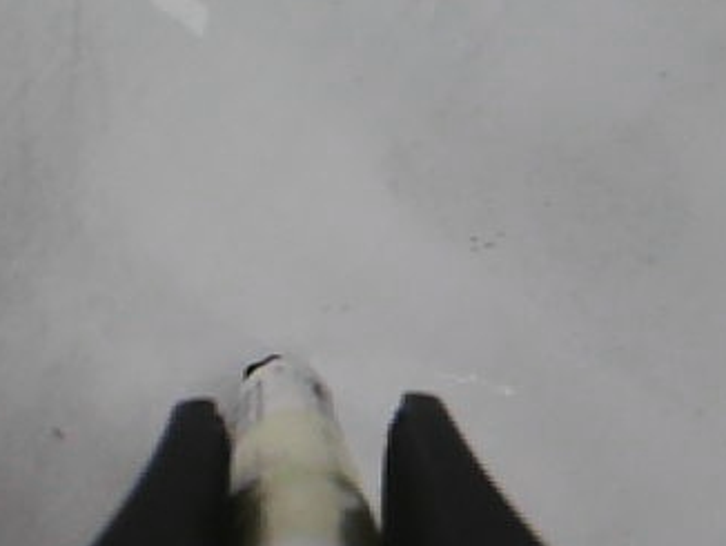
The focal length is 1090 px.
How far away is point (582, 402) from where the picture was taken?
0.602 ft

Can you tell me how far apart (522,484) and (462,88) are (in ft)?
0.22

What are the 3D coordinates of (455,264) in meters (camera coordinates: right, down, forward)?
(0.016, -0.002, 0.190)

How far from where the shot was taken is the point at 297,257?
197 mm

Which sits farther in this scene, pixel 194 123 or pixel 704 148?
pixel 194 123

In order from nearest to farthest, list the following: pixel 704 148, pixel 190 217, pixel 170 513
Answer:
pixel 170 513 < pixel 704 148 < pixel 190 217

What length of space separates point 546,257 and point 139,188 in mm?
77

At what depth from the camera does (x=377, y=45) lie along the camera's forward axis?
7.66 inches

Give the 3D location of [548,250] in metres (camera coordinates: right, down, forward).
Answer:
(0.031, -0.004, 0.186)

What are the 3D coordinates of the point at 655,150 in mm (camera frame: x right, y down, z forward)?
(48, -20, 182)

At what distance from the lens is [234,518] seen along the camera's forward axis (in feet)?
0.34

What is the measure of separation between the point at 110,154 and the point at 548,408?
0.09m

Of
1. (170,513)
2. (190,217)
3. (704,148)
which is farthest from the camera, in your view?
(190,217)

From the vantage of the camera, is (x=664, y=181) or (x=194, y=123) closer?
(x=664, y=181)

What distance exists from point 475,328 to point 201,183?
0.06 m

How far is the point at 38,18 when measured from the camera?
0.699 feet

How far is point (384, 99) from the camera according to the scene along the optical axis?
0.19m

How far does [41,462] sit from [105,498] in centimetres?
1.5

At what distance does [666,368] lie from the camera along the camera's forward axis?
180 mm

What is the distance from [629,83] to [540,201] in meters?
0.02

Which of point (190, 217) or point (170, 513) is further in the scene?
point (190, 217)

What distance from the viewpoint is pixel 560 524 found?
0.18 meters

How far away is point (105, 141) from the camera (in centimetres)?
20.8
